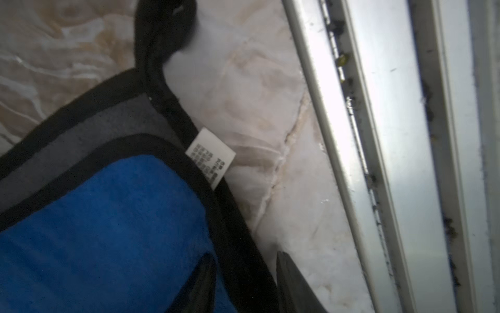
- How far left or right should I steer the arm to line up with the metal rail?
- Looks like 60 mm to the right.
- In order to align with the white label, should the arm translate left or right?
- Pretty sure it's left.
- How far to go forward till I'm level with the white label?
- Around 18 mm to go.
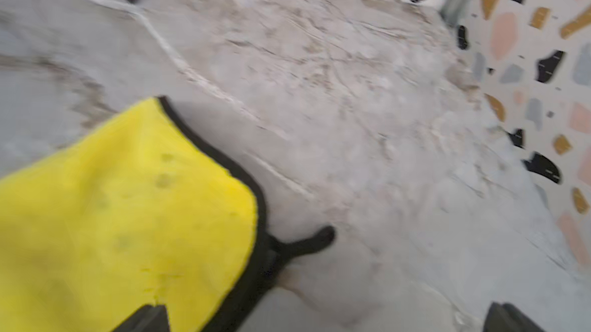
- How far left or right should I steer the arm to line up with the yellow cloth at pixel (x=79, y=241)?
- Looks like 143 mm to the left.
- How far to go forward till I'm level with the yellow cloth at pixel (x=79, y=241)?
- Around 81 mm to go.
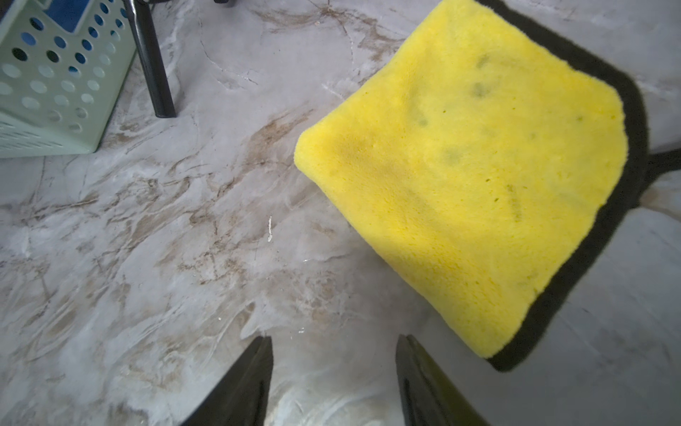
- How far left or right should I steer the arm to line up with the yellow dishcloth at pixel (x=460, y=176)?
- Looks like 69 mm to the right.
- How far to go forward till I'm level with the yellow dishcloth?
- Around 66 mm to go.
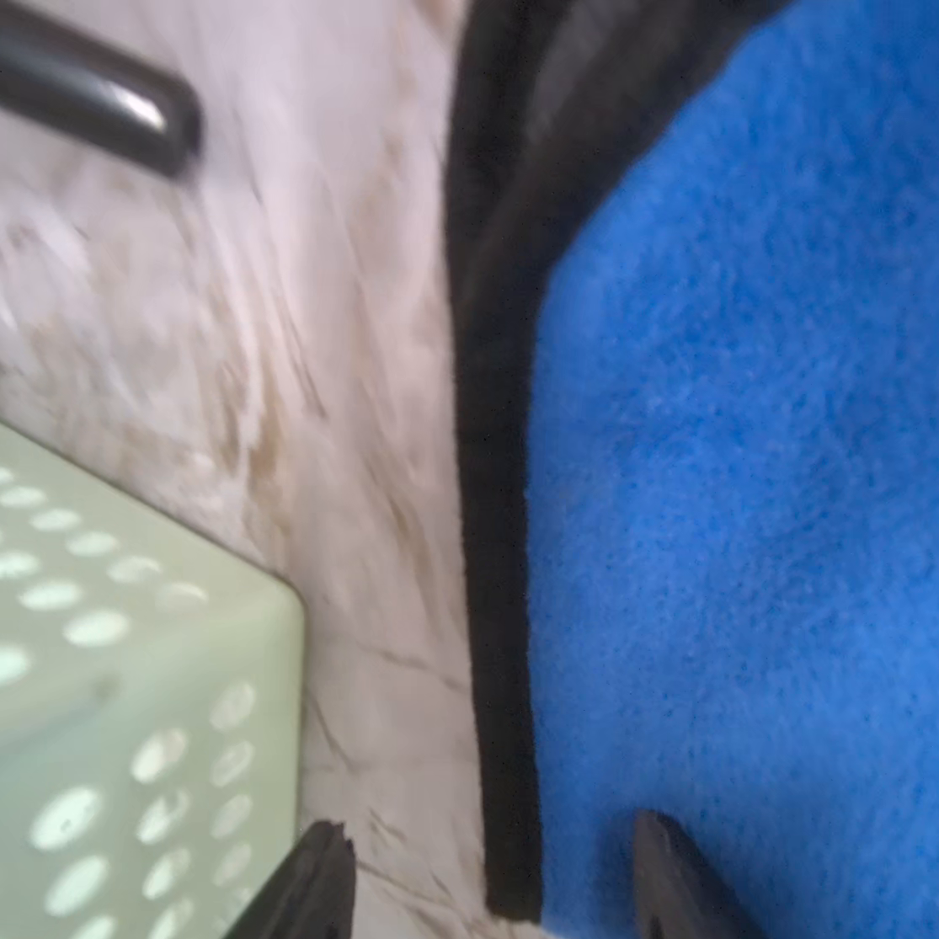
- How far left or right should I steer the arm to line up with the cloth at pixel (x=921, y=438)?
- Looks like 49 mm to the right.
